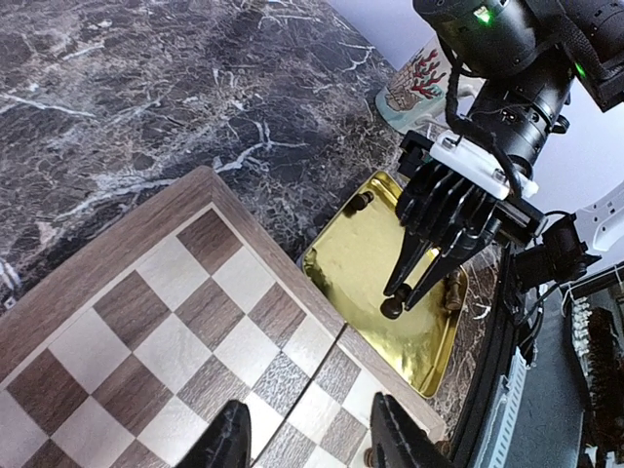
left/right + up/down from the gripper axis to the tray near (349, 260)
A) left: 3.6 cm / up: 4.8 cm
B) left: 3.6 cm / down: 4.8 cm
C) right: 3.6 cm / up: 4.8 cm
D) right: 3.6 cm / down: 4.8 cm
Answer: D
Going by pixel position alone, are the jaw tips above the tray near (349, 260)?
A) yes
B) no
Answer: B
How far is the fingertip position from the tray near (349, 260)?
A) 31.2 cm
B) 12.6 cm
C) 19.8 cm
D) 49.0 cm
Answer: C
